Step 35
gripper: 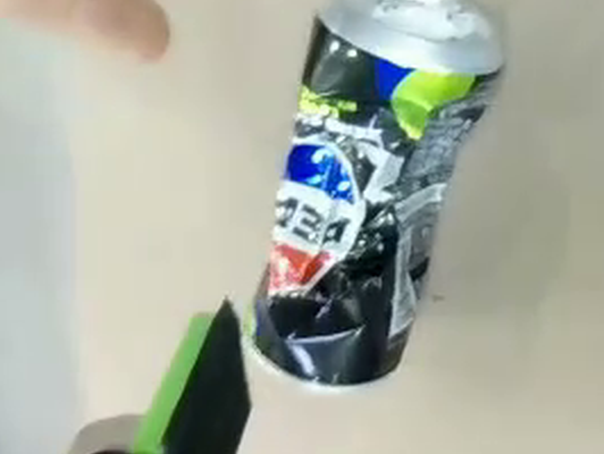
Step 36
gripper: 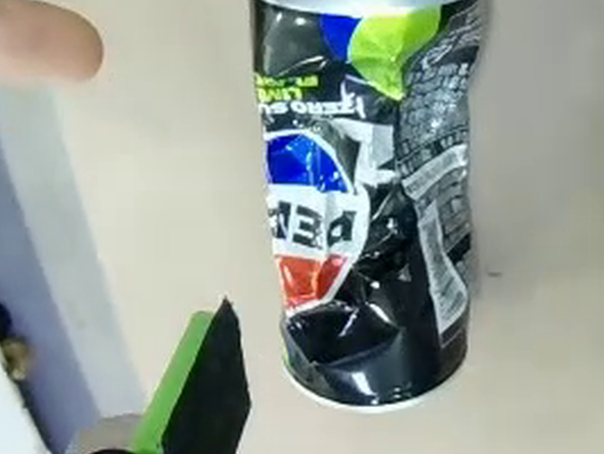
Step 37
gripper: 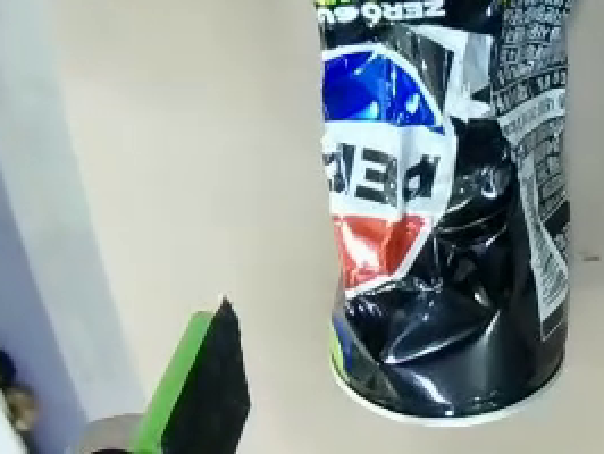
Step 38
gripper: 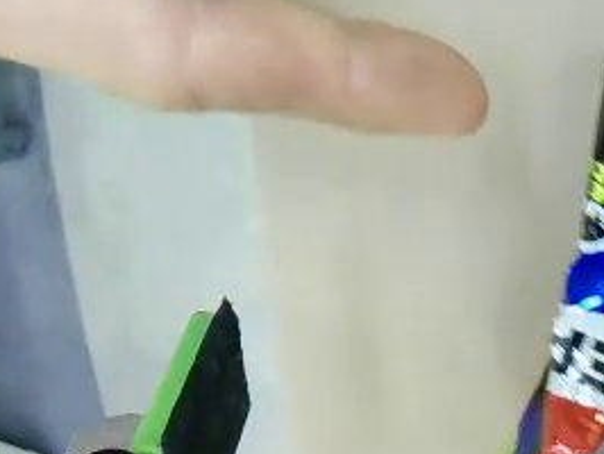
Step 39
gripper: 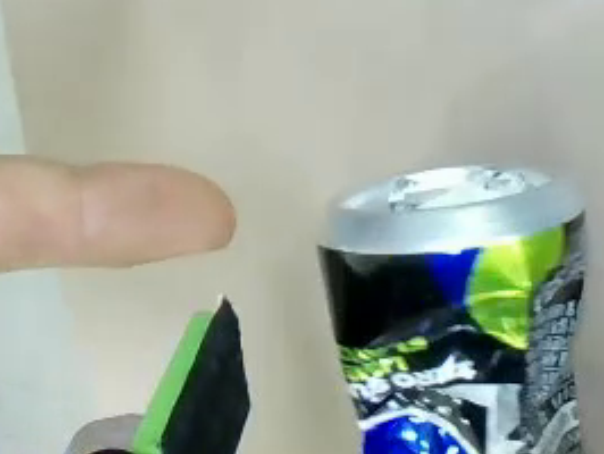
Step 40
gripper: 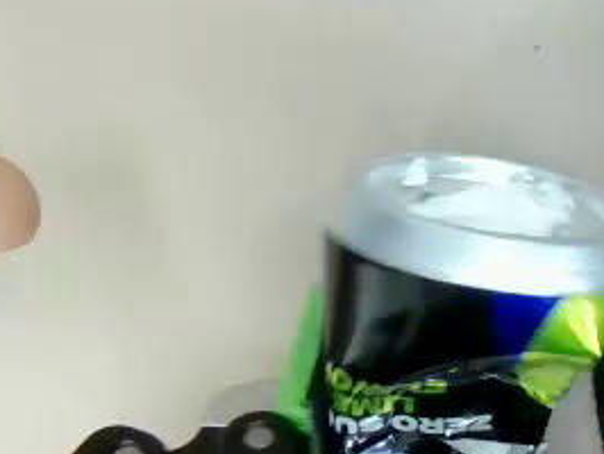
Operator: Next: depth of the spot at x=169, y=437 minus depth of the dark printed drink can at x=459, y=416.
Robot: 2.6 inches
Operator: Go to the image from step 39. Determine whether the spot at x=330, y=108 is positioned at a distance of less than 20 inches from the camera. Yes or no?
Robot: yes
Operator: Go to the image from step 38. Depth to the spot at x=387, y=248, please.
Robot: 8.4 inches
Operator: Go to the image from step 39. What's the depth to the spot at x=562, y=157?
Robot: 6.7 inches
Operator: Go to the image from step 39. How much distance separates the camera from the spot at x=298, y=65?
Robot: 7.4 inches
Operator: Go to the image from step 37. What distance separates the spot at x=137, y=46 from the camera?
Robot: 8.4 inches
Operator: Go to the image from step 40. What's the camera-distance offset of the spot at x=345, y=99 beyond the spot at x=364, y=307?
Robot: 1.4 inches
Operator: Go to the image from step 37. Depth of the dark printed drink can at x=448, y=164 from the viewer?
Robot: 5.5 inches
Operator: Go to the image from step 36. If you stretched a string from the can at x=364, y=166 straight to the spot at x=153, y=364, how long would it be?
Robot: 6.7 inches
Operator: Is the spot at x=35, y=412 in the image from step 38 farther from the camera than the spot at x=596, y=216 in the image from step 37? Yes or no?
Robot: yes
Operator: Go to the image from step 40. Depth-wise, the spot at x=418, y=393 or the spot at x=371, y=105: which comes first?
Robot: the spot at x=418, y=393
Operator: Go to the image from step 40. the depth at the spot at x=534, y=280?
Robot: 4.2 inches
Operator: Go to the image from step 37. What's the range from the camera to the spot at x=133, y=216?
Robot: 9.4 inches
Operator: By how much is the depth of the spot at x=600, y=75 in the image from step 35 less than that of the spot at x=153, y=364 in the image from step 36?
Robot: 3.9 inches
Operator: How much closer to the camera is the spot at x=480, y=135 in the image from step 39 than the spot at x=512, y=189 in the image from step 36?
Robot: 1.6 inches
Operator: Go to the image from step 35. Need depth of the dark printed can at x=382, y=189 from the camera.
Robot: 8.5 inches
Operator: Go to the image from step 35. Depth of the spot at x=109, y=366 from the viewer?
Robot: 13.9 inches
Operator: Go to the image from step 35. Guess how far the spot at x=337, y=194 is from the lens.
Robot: 8.5 inches
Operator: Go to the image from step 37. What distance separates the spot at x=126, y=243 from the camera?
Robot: 9.6 inches
